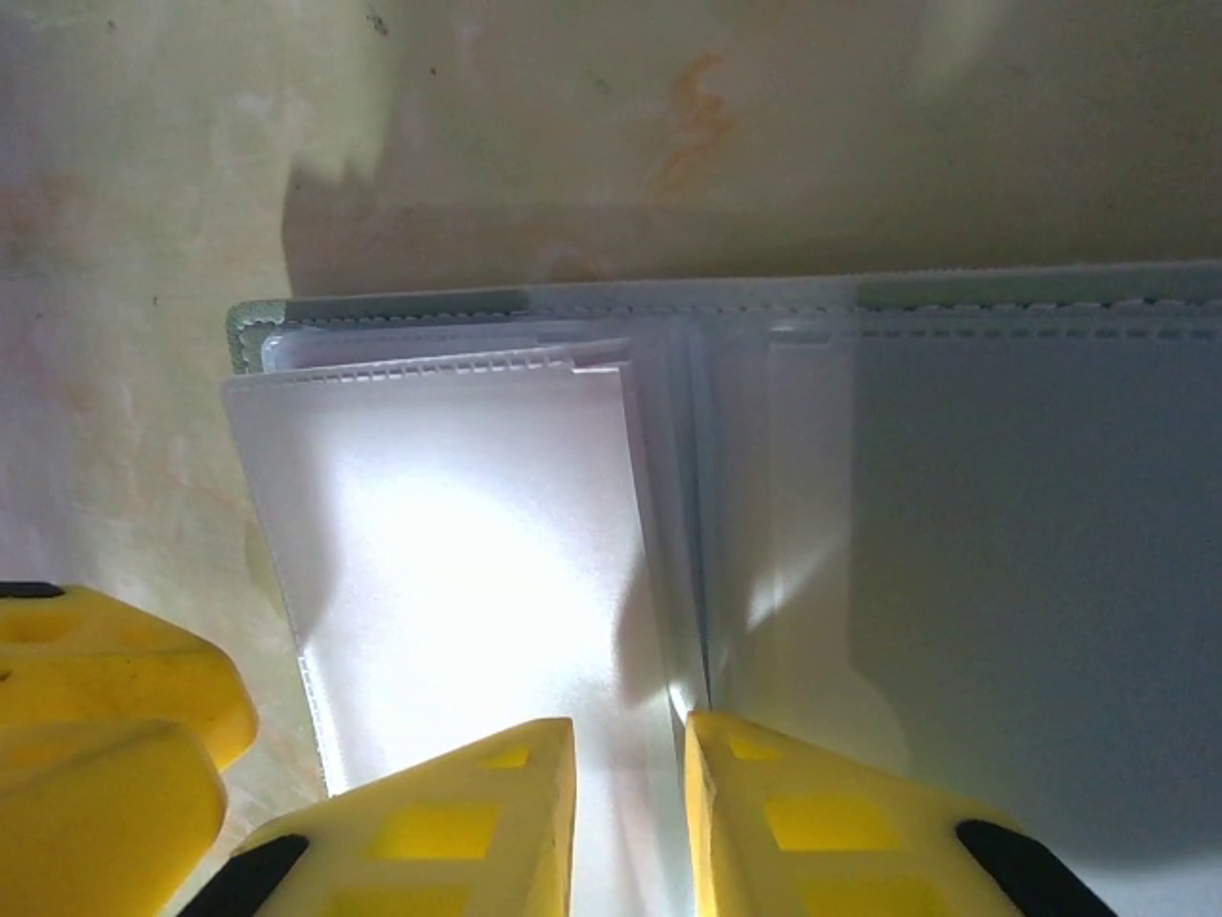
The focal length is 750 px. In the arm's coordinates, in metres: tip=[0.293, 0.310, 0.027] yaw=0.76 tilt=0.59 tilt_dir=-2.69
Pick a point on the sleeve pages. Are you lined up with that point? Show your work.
Sleeve pages: at (459, 574)
Spot straight below the gripper: (649, 731)
Error right in the image ≈ -0.028 m
Error up in the image ≈ 0.017 m
Image right, in the arm's axes = (cos(yaw), sin(yaw)) = (cos(0.76), sin(0.76)) = (0.725, 0.689)
Image up, in the arm's axes = (-sin(yaw), cos(yaw)) = (-0.689, 0.725)
Move = error right × image right + error up × image up = -0.028 × (0.725, 0.689) + 0.017 × (-0.689, 0.725) = (-0.032, -0.007) m
Target = tip + move = (0.293, 0.310) + (-0.032, -0.007) = (0.261, 0.303) m
Distance to move = √((-0.032)² + (-0.007)²) = 0.033 m
Lined up (within 0.02 m)? 0.033 ≥ 0.02, so no
